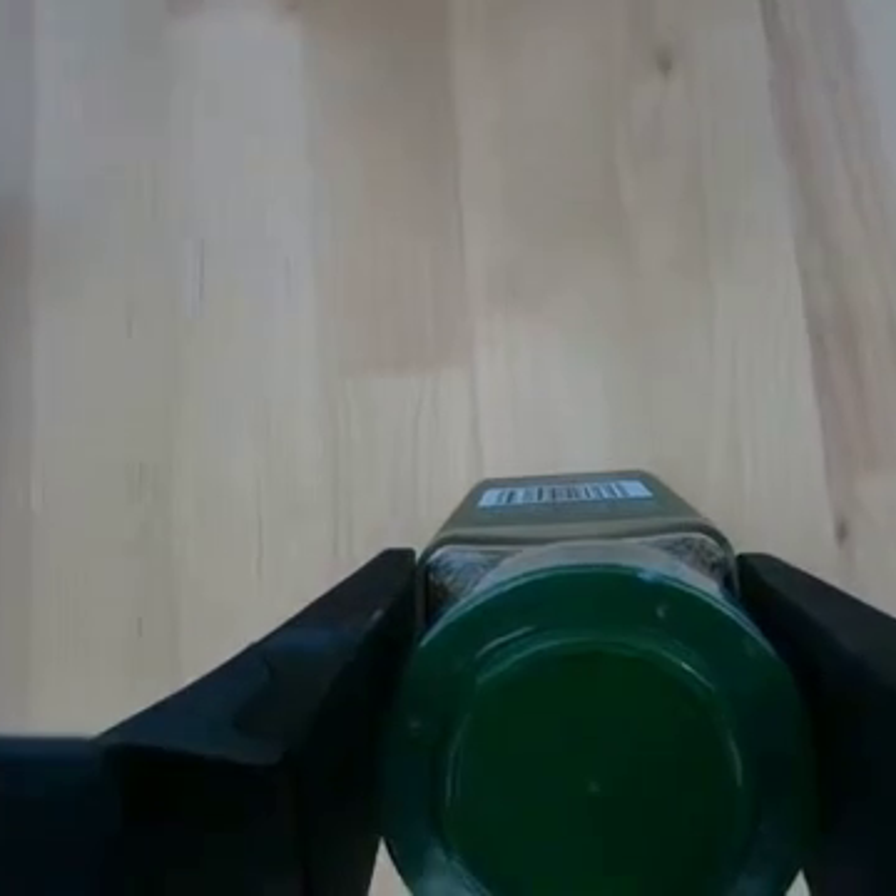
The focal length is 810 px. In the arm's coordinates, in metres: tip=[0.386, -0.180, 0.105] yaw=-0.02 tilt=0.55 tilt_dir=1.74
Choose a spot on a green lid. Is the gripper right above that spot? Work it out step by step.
Green lid: at (596, 757)
Going straight down, the gripper lands at: (564, 597)
Gap right in the image ≈ 0.004 m
Gap up in the image ≈ -0.016 m
Image right, in the arm's axes = (cos(yaw), sin(yaw)) = (cos(-0.02), sin(-0.02)) = (1.000, -0.020)
Image up, in the arm's axes = (-sin(yaw), cos(yaw)) = (0.020, 1.000)
Move = gap right × image right + gap up × image up = 0.004 × (1.000, -0.020) + (-0.016) × (0.020, 1.000) = (0.004, -0.016) m
New position = tip + move = (0.386, -0.180) + (0.004, -0.016) = (0.390, -0.196) m
Distance to move = √(0.004² + (-0.016)²) = 0.016 m
Lined up (within 0.02 m)? 0.016 < 0.02, so yes
